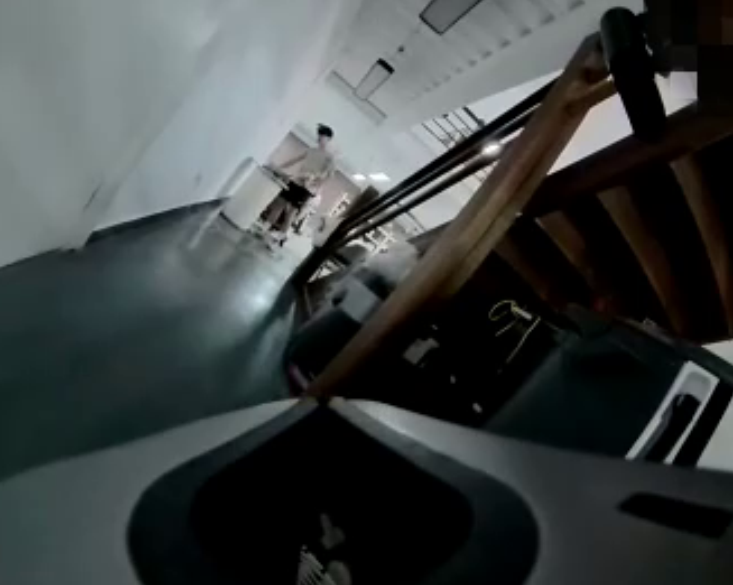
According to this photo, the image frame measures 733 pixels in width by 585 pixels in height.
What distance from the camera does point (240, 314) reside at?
1967 mm

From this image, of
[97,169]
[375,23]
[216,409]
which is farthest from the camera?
[375,23]

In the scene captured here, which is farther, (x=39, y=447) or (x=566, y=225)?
(x=566, y=225)

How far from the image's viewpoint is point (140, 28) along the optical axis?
0.548 m

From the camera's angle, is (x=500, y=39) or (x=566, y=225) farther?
(x=500, y=39)

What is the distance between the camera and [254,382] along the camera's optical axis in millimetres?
1513

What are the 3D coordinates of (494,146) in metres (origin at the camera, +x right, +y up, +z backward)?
(0.734, 0.788, -1.745)

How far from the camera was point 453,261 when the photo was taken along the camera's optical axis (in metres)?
1.320

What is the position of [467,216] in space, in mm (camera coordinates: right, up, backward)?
(415, 301, -1343)

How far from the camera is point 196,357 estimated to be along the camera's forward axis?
1.292m

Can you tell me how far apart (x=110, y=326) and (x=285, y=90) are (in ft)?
8.099

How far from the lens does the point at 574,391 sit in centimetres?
69.3

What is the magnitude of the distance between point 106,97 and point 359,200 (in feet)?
8.560

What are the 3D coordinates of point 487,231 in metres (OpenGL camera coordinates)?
(0.483, 0.230, -1.309)

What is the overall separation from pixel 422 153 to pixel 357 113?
3.975 feet

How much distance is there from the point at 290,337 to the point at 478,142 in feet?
5.668

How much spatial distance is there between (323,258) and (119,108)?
2472mm

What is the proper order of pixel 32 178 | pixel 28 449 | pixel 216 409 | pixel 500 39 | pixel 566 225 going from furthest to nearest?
pixel 500 39 > pixel 566 225 > pixel 216 409 > pixel 32 178 > pixel 28 449

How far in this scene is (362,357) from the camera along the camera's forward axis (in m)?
1.373

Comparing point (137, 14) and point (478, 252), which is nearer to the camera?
point (137, 14)

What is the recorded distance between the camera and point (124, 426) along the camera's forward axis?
77.0 centimetres

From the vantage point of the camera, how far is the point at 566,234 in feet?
4.492

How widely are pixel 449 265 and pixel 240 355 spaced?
1069 millimetres
